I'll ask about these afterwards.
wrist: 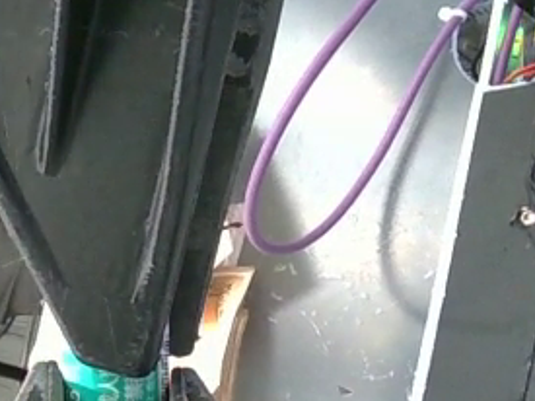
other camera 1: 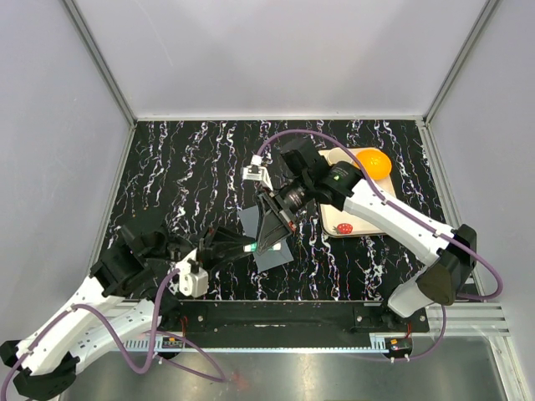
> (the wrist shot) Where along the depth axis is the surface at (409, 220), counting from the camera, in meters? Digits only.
0.510
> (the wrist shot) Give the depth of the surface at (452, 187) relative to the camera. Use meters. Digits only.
0.496
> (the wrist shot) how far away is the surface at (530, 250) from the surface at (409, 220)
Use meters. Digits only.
0.085
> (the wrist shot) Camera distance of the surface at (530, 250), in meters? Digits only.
0.445
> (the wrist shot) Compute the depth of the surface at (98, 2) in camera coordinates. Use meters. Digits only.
0.119
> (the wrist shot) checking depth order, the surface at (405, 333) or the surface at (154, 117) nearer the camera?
surface at (154, 117)
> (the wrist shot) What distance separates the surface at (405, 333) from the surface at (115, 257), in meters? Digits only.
0.389
